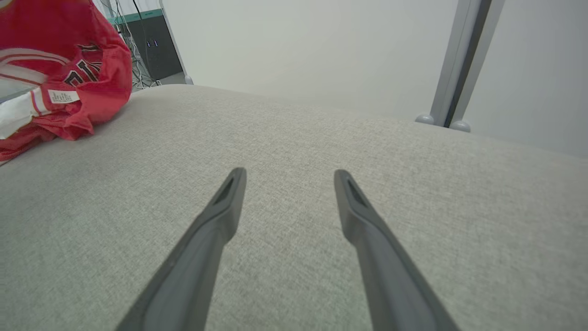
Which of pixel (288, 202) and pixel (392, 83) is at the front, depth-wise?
pixel (288, 202)

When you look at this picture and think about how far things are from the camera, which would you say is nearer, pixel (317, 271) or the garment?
pixel (317, 271)

